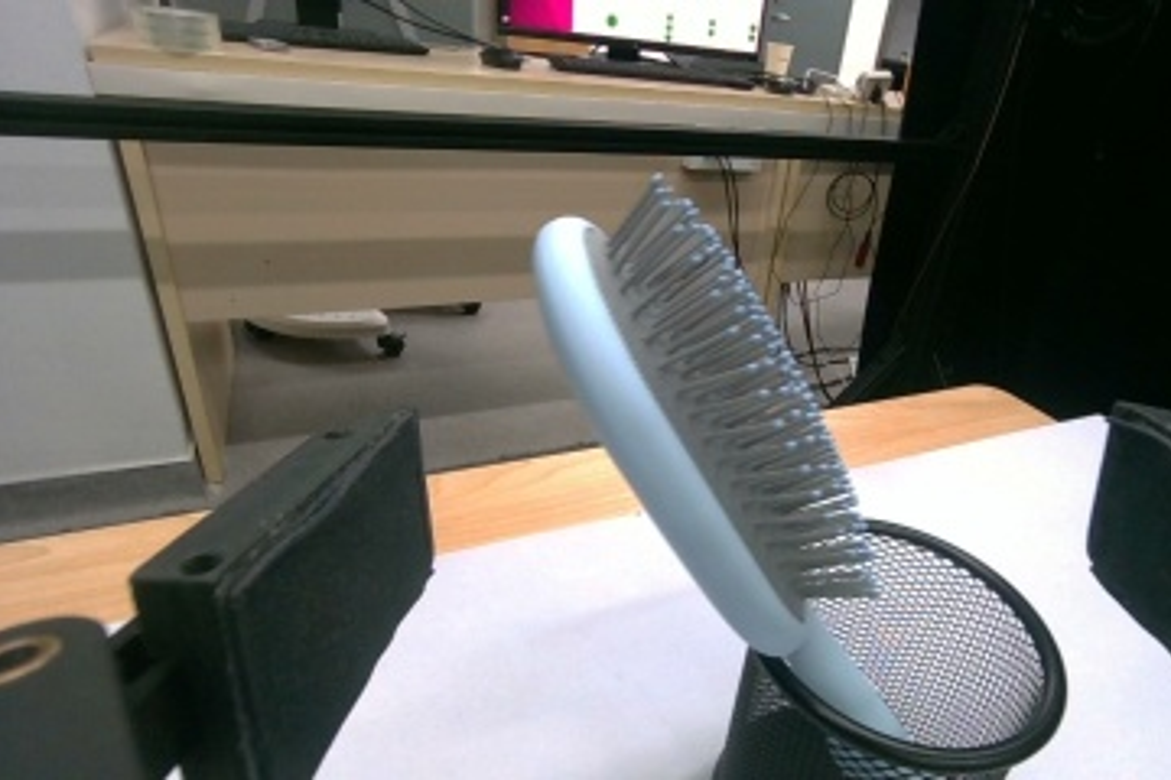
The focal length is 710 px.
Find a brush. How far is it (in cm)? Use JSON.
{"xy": [684, 375], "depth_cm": 14.0}
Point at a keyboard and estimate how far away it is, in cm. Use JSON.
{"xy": [307, 37], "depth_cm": 128.3}
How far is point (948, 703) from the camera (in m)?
0.22
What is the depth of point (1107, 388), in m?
1.35
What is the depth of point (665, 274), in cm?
13.9
